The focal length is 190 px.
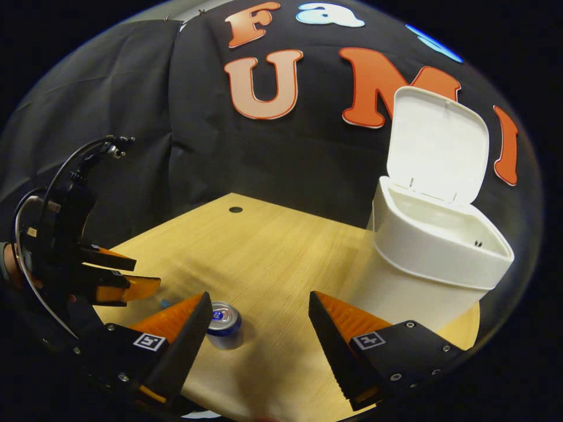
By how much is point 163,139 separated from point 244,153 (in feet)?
1.120

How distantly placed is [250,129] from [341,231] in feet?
1.721

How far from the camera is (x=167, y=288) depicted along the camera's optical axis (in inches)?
12.72

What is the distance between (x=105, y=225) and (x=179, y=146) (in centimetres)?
60.1

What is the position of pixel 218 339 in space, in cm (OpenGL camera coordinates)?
(-7.6, -19.2, -18.1)

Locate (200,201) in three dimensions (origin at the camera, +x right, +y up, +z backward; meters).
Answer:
(-0.372, 0.050, -0.805)

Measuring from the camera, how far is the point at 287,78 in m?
0.445

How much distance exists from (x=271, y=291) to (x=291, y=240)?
21.4cm

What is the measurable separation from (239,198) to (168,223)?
0.342m

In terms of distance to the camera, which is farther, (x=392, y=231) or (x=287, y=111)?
(x=287, y=111)

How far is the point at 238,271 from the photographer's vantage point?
412mm

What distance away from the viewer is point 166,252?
1.433 ft

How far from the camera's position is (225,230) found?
576 millimetres

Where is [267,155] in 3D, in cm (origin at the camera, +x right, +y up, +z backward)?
(-4.9, 23.3, -66.7)

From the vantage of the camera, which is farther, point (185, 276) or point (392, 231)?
point (185, 276)

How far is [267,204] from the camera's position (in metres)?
0.785

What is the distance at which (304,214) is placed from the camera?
715mm

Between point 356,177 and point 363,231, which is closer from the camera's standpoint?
point 356,177

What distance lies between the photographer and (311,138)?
1.798ft

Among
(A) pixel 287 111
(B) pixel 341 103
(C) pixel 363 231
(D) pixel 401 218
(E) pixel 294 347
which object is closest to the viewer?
(D) pixel 401 218

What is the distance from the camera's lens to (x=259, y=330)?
26.7 cm

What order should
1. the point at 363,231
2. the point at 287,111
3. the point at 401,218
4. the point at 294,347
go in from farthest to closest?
the point at 363,231 → the point at 287,111 → the point at 294,347 → the point at 401,218

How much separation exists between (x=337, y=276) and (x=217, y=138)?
71.1cm
